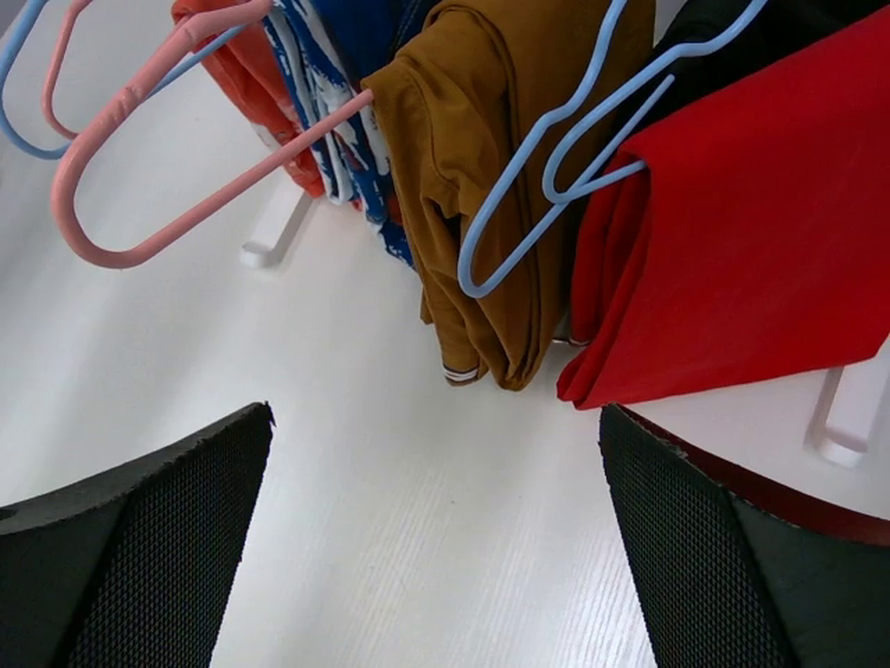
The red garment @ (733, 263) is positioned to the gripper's right.
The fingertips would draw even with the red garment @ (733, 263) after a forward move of 11.5 centimetres.
